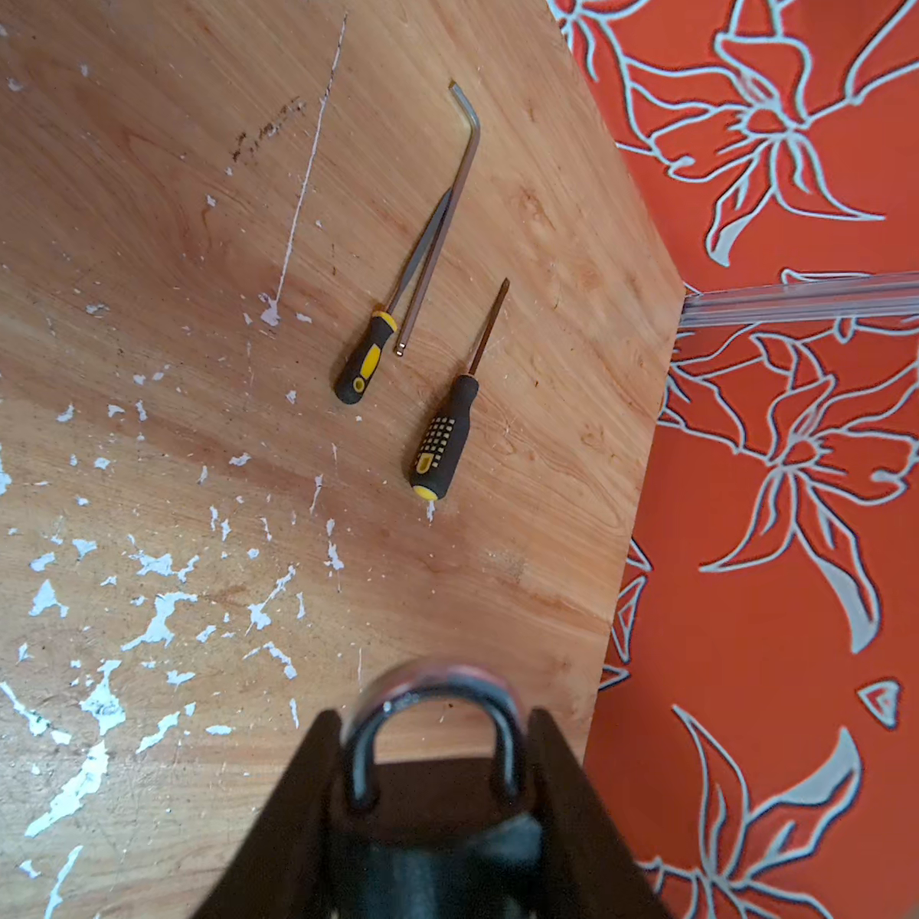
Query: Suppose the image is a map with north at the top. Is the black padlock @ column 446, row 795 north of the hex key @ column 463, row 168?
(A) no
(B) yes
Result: (A)
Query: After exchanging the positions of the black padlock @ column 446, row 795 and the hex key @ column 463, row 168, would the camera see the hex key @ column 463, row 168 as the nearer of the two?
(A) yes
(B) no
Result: (A)
